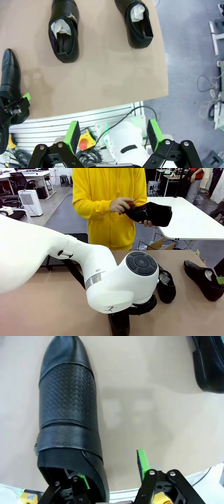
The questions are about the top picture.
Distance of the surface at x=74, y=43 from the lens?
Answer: 317 mm
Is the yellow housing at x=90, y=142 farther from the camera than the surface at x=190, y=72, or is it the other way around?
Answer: the surface at x=190, y=72
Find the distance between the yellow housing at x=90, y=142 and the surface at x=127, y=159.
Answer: 232 mm
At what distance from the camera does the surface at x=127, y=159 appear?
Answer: 345 mm
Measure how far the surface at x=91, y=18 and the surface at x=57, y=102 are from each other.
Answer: 311 mm
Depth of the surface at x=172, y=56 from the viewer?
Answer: 1358 mm
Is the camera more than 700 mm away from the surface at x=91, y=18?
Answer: no
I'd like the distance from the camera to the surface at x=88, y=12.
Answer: 374 mm
